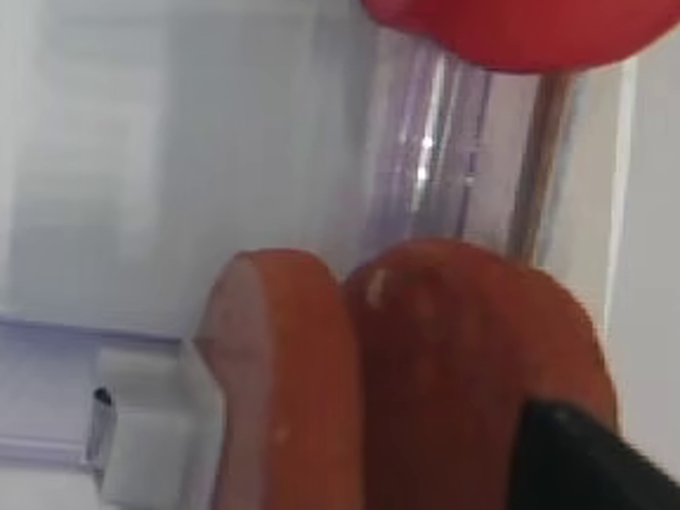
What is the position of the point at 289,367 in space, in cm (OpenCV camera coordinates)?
(-0.8, 1.8, 19.1)

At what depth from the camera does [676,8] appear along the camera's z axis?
8.65 inches

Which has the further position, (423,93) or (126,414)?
(423,93)

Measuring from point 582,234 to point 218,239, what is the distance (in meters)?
0.094

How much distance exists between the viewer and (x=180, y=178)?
26.5 cm

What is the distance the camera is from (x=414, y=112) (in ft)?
0.922

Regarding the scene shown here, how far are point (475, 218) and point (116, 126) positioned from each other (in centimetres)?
9.2

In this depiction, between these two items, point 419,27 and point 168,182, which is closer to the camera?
point 419,27

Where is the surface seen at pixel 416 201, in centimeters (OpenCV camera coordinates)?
(1.9, -1.3, 28.5)

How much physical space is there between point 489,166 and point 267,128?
57mm

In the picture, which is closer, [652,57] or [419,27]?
[419,27]

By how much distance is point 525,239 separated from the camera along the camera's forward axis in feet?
0.967

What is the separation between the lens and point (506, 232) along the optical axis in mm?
294

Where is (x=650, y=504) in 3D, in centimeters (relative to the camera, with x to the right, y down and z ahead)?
(2.5, 2.0, 9.8)

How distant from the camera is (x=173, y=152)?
0.865 ft

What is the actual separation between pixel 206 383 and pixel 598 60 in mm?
99

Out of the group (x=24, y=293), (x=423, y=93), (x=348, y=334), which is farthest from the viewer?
(x=423, y=93)

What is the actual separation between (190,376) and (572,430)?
141 millimetres

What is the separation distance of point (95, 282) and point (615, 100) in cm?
13.7

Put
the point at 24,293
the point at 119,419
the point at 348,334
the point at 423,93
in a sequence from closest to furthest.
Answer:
the point at 348,334 < the point at 119,419 < the point at 24,293 < the point at 423,93

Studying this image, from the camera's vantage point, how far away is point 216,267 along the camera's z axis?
0.272m

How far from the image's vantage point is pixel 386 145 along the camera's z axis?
0.280m

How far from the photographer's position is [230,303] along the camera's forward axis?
0.226 metres
